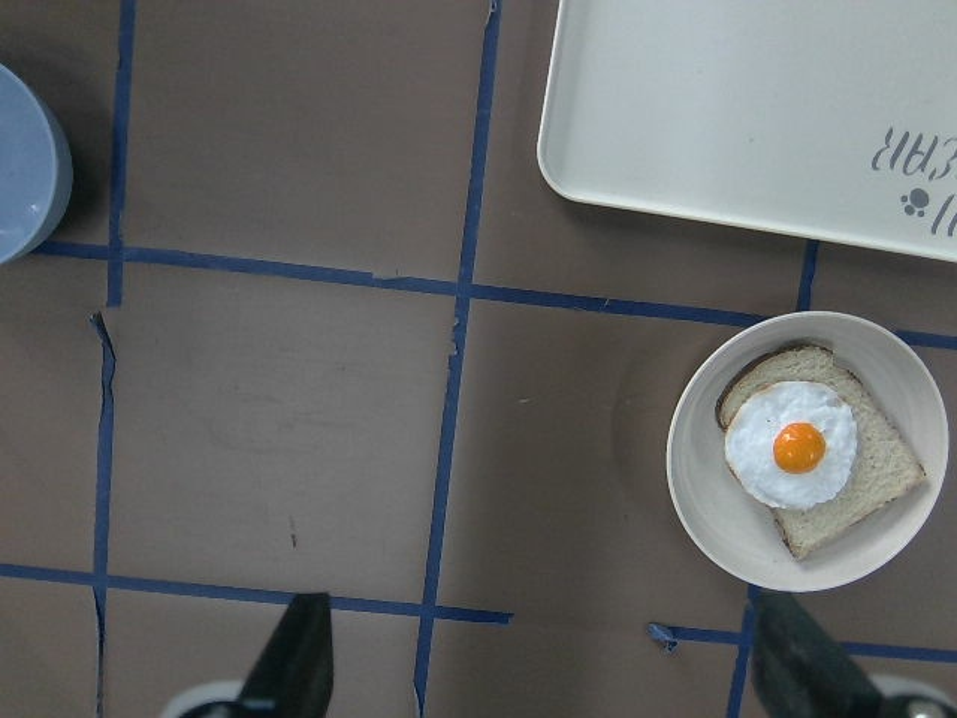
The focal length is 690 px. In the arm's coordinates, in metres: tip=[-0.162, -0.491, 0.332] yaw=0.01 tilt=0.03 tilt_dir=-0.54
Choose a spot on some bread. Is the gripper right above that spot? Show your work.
Bread: at (885, 471)
Where the gripper would land: (489, 385)
Offset right in the image ≈ 0.278 m
Offset up in the image ≈ -0.062 m
Image right, in the arm's axes = (cos(yaw), sin(yaw)) = (cos(0.01), sin(0.01)) = (1.000, 0.010)
Image up, in the arm's axes = (-sin(yaw), cos(yaw)) = (-0.010, 1.000)
Move = offset right * image right + offset up * image up = 0.278 * (1.000, 0.010) + (-0.062) * (-0.010, 1.000) = (0.279, -0.059) m
Target = tip + move = (-0.162, -0.491) + (0.279, -0.059) = (0.117, -0.550) m
Distance to move = sqrt(0.279^2 + (-0.059)^2) = 0.285 m
Lined up (within 0.02 m)? 0.285 >= 0.02, so no
